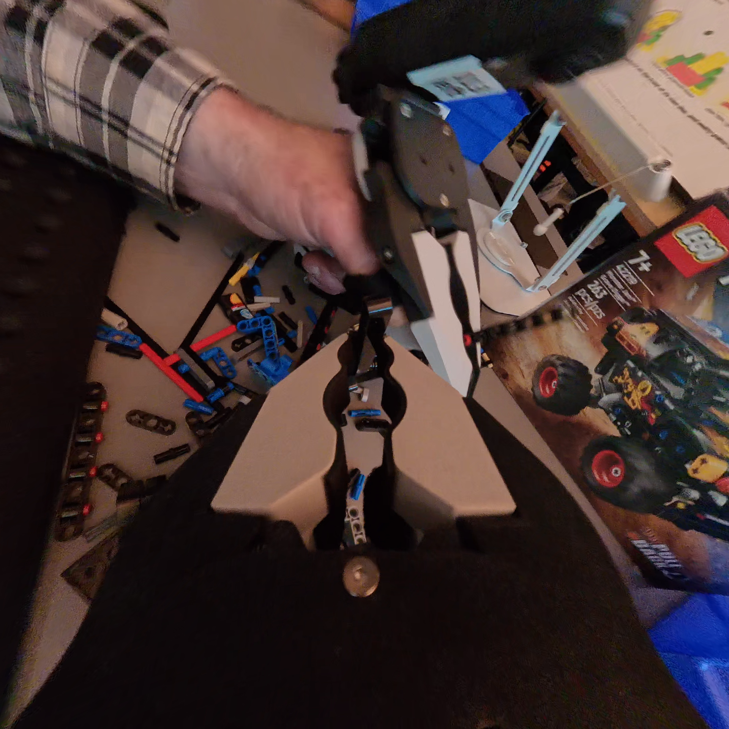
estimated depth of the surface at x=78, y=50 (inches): 5.5
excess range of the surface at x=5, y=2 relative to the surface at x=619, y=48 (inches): 1.2
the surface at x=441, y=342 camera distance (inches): 6.3
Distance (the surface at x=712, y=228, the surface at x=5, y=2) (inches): 14.6
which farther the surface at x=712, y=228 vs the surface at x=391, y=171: surface at x=712, y=228
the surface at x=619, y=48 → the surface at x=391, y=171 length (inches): 3.2
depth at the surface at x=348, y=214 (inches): 5.8
